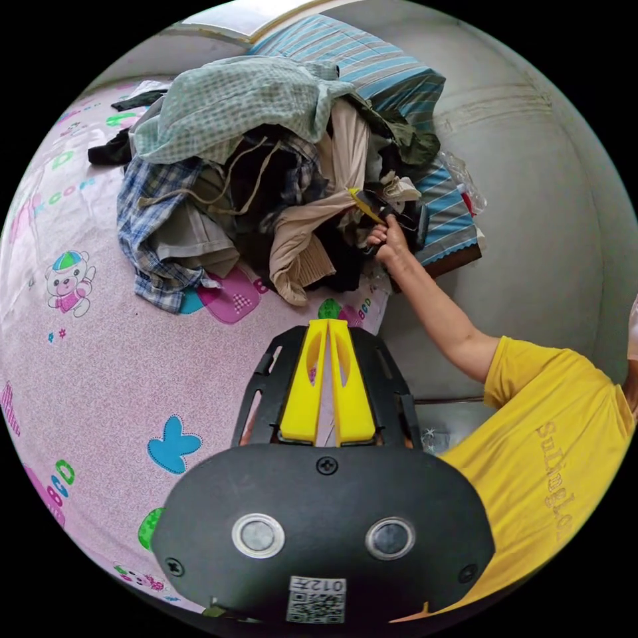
1. How far do you reckon the spot at (424, 465) is from the spot at (385, 460) in cm?
approximately 1.4 cm
2. How far into the scene is the spot at (406, 475), counting from the camera in cm?
approximately 4.3 cm
3. depth from camera for the spot at (288, 484)
Answer in cm.
approximately 4.2 cm
4. Compute the norm of the vector from the spot at (359, 462) to the spot at (406, 475). Answer in cm.
approximately 1.6 cm
5. Distance of the spot at (248, 478) from the lens in cm?
approximately 4.2 cm
6. The spot at (385, 460) — depth in cm?
approximately 4.7 cm
